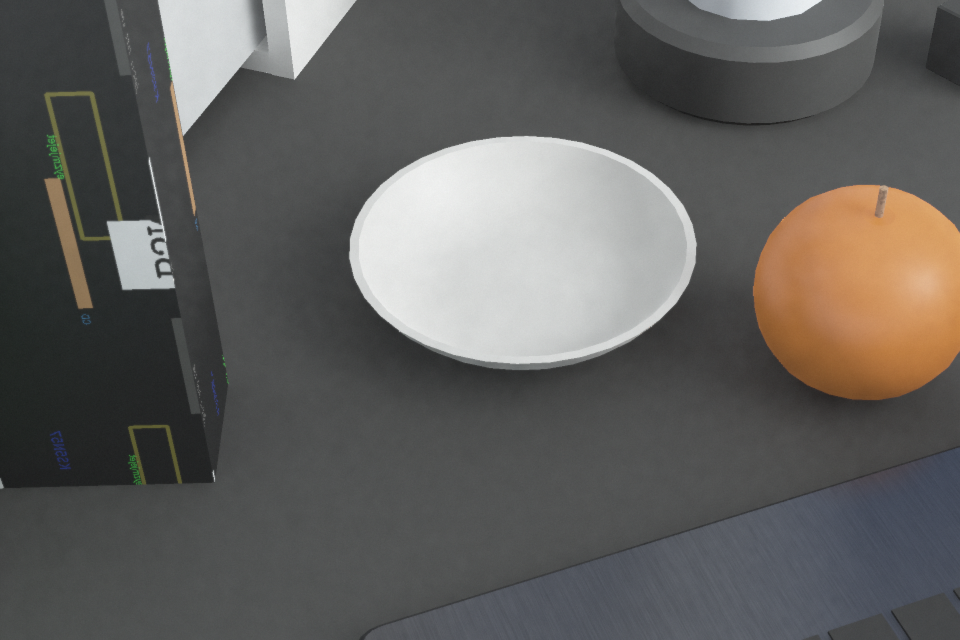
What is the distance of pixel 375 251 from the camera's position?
53.6 cm

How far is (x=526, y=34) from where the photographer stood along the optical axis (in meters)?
0.658

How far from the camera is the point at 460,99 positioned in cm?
62.6

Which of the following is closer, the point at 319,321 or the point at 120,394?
the point at 120,394

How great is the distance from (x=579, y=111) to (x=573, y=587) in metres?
0.234

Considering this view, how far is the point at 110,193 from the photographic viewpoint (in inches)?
16.14

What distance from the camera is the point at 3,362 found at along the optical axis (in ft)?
1.478

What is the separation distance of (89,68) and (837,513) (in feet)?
0.775

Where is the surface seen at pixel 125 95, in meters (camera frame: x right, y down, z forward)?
(-0.085, -0.054, 0.389)

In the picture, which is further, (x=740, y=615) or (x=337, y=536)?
(x=337, y=536)

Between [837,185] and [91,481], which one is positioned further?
[837,185]

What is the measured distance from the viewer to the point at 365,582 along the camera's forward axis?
0.460 meters

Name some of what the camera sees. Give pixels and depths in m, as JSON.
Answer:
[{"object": "bowl", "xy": [522, 251], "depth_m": 0.555}]

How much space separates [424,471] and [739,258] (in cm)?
14.1

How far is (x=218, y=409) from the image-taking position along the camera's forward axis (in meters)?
0.497

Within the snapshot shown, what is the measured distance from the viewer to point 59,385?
457mm

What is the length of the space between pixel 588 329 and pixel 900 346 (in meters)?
0.104

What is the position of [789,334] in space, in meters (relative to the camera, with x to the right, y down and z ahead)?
(0.092, 0.004, 0.481)
